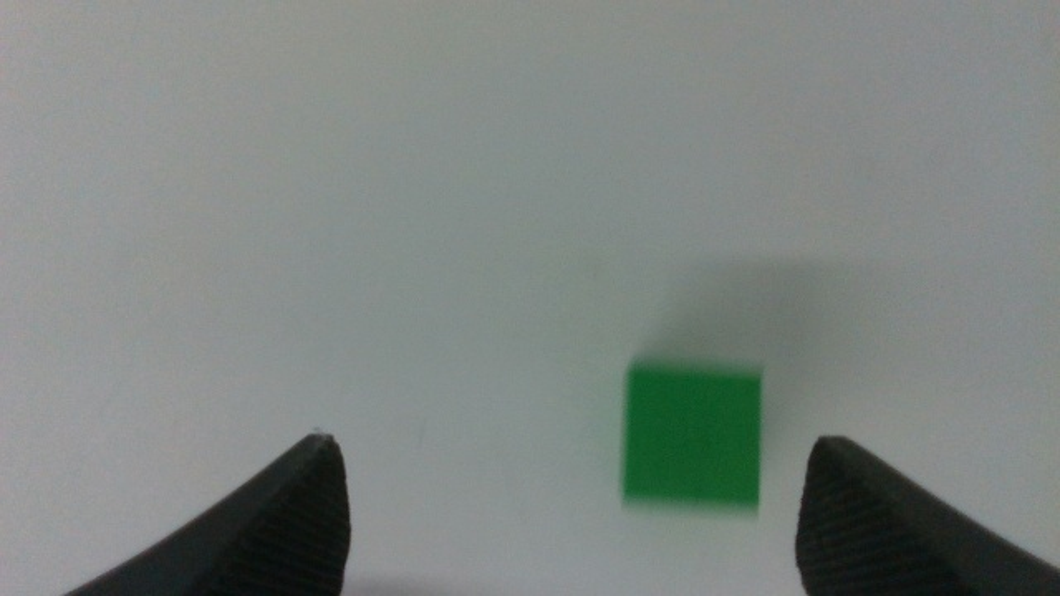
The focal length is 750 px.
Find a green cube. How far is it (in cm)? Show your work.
Pixel: (693, 434)
Edge pixels: (623, 430), (761, 438)
Size in the image = √((761 - 623)² + (438 - 430)²) = 138 px
Actual size ≈ 5.0 cm
Depth = focal length × actual size / size in the image = 750 × 5.0 / 138 = 27.2 cm
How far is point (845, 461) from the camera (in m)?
0.11
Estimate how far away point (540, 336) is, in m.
0.34
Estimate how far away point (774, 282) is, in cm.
33.5
